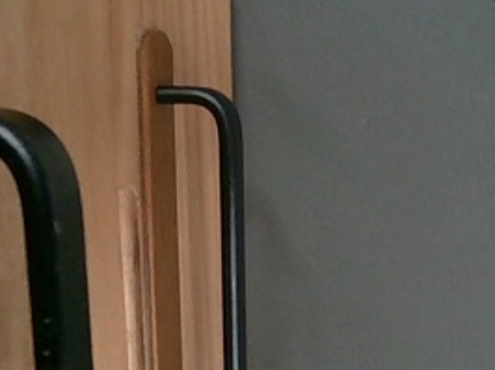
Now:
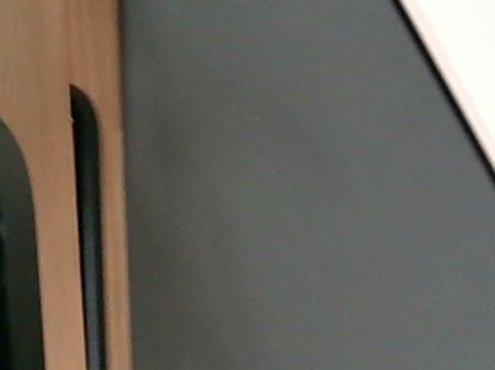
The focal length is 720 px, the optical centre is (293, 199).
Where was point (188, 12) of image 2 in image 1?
[299, 17]
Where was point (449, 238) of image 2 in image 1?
out of view
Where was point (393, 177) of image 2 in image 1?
out of view
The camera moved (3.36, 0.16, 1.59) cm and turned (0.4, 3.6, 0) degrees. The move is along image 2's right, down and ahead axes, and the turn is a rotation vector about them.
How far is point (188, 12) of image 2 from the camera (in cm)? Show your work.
Same point in image 1: (299, 17)
Lens distortion: small
With the camera's turn undone = (299, 17) rotated by (-0.4, -3.6, 0) degrees = (254, 22)
Shift in x = 254 − 188 = 66 px
Pixels from centre = 254 − 293 = -39 px
Depth = (focal length × move right − pixels from centre × move ahead) / shift = (720 × 3.36 − (-39) × 1.59) / 66 = (2419.2 − (-62.01)) / 66 = 2481.21 / 66 = 37.6 cm
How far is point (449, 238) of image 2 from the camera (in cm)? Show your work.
Same point in image 1: out of view, so can't triangulate
Depth ≈ 38.4 cm
